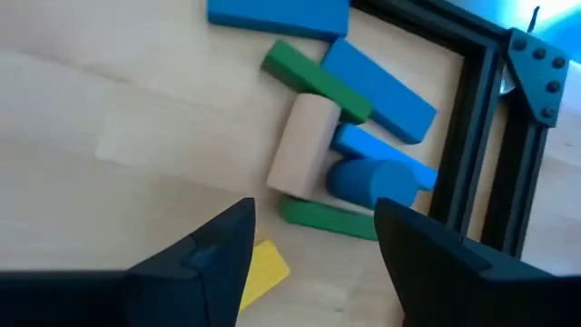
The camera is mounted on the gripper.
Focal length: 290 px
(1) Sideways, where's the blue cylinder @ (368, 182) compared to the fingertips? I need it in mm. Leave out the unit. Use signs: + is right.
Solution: +33
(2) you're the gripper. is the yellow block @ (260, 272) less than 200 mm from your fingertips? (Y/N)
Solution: Y
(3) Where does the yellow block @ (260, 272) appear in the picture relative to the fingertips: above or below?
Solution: below
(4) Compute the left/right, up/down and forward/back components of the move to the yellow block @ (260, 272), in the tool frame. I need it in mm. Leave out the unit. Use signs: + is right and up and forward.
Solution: [-30, -79, +58]
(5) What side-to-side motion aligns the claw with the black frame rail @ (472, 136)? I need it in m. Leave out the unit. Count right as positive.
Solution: +0.130
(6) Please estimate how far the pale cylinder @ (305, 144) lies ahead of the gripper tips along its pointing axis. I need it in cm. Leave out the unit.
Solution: 8.2
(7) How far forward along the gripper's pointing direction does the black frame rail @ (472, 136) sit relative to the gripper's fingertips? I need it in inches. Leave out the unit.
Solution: 4.8
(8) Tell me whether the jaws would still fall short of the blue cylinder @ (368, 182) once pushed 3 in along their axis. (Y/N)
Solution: N
